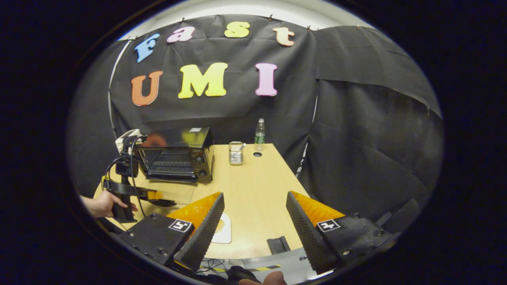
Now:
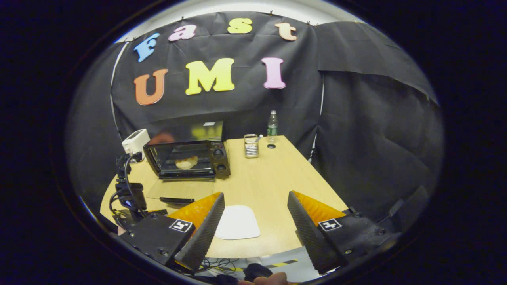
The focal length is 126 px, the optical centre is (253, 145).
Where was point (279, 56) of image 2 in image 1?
[274, 62]
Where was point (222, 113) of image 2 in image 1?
[212, 118]
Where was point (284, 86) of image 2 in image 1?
[276, 94]
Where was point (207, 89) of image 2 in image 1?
[199, 94]
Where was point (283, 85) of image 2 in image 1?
[274, 93]
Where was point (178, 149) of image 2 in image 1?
[167, 152]
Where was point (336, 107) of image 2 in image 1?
[328, 116]
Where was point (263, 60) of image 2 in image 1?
[257, 66]
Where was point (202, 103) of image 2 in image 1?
[193, 108]
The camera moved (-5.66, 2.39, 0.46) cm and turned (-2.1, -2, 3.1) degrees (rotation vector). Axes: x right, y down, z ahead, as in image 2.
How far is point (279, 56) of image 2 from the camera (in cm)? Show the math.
Same point in image 1: (274, 62)
Lens distortion: too large to triangulate
Depth ≈ 73.6 cm
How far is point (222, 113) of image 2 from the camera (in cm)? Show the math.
Same point in image 1: (212, 118)
Lens distortion: too large to triangulate
Depth ≈ 88.0 cm
